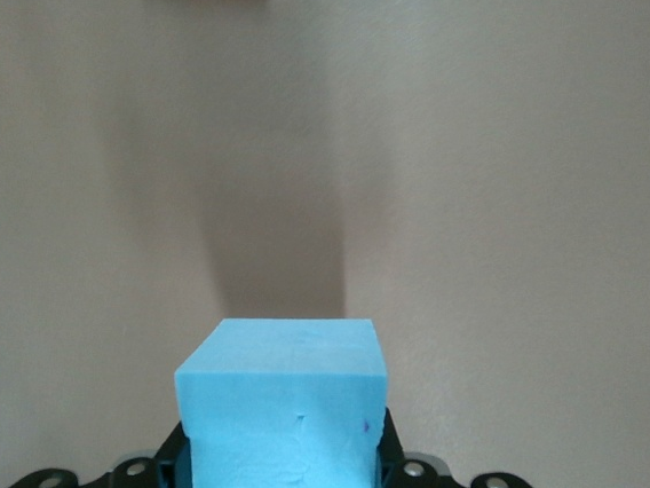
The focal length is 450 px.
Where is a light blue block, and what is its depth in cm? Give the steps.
Pixel: (283, 396)
Edges: (185, 433), (381, 433)
Size in pixels = 381 - 185 = 196 px
Actual size ~ 5.9 cm
Distance from the camera = focal length * actual size / size in pixels = 450 * 5.9 / 196 = 13.5 cm
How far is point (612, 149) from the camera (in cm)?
21.6
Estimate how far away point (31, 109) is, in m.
0.23
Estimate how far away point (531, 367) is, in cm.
23.8
